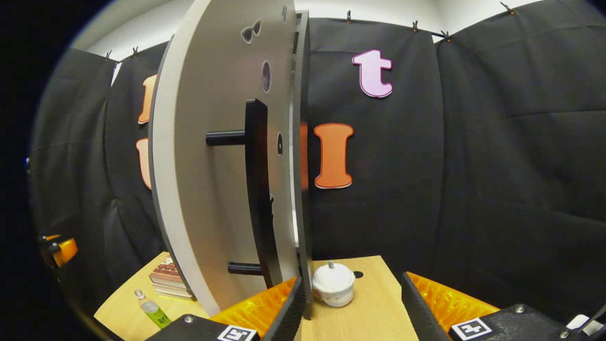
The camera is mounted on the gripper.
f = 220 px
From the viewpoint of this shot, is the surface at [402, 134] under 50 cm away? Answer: no
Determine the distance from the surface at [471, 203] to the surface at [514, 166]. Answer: Best guess: 27.0 cm.
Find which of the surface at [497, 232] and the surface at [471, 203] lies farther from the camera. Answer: The surface at [471, 203].
